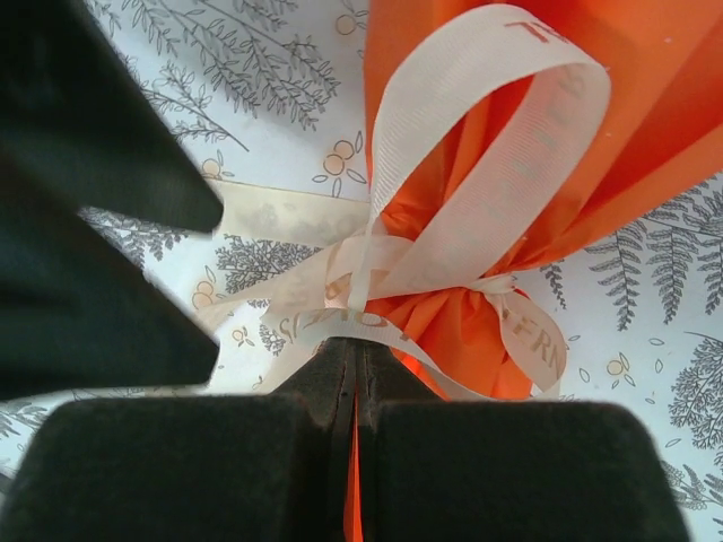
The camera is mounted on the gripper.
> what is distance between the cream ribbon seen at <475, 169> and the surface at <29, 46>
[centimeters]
12.1
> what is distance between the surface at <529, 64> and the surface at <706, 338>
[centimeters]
17.4
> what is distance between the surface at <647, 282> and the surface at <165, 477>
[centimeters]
22.1
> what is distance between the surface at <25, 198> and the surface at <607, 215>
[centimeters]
16.9
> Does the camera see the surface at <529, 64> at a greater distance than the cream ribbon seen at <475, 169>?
Nope.
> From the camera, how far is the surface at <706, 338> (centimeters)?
20.2
